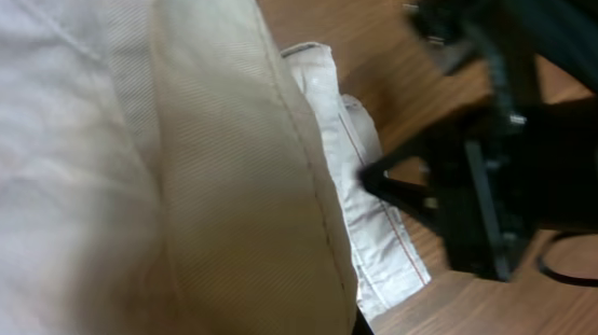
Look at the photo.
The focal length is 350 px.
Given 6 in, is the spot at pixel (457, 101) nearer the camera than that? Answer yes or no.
no
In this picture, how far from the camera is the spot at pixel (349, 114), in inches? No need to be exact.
Close to 10 in.
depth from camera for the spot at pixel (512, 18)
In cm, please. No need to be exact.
It's about 15 cm away.
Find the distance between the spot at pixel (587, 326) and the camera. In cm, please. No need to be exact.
About 31 cm from the camera.
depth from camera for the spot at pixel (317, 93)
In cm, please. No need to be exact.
About 26 cm from the camera.
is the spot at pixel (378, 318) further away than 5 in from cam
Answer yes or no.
yes
